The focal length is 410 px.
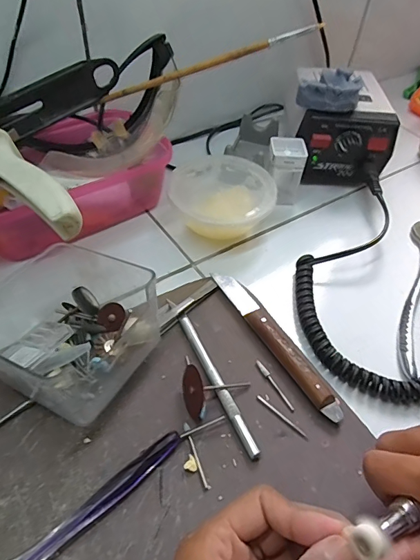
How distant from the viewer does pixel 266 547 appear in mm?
208

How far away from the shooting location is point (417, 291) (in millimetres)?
357

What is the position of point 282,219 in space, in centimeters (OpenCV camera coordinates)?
(7.6, -6.4, 42.9)

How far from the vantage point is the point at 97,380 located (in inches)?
10.61

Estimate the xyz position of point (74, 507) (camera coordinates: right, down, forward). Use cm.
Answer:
(-7.9, 13.4, 24.0)

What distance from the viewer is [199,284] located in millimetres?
351

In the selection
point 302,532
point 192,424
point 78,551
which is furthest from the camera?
point 192,424

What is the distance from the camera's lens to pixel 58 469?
253mm

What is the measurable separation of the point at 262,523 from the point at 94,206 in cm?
29.2

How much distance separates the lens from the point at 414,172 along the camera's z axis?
19.88 inches

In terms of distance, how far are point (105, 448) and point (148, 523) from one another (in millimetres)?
53

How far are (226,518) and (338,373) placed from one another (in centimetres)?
14.4

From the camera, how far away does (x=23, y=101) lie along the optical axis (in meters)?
0.33

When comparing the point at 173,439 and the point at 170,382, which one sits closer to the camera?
the point at 173,439

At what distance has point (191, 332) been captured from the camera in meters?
0.32

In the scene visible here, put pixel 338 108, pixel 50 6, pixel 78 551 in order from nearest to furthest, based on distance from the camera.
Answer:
pixel 78 551 < pixel 50 6 < pixel 338 108

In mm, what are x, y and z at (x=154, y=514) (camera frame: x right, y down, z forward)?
(-33, 138, 240)

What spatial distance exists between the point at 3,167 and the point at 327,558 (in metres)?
0.30

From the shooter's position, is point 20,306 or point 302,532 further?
point 20,306

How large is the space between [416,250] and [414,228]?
3.3 centimetres

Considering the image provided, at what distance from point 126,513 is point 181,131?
0.47m

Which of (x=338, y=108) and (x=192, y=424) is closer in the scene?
(x=192, y=424)

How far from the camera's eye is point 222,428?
0.28m
